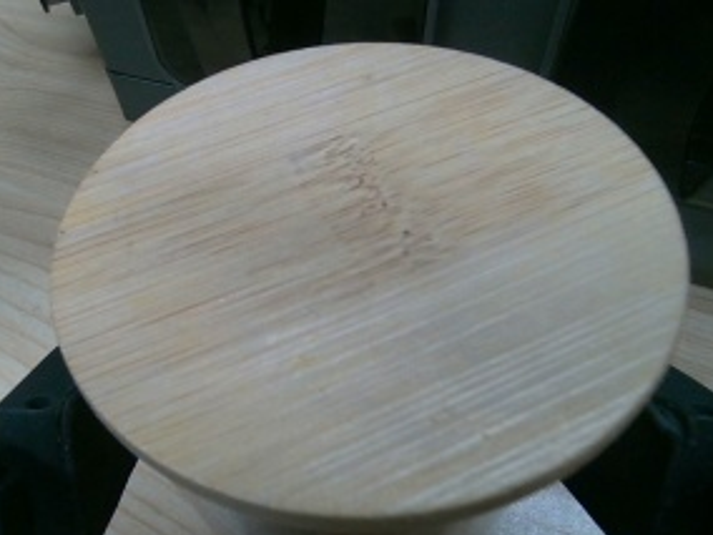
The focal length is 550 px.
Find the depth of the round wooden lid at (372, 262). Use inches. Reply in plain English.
The round wooden lid at (372, 262) is at a depth of 2.0 in.
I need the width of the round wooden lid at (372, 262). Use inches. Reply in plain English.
From the image, the width of the round wooden lid at (372, 262) is estimated at 2.2 in.
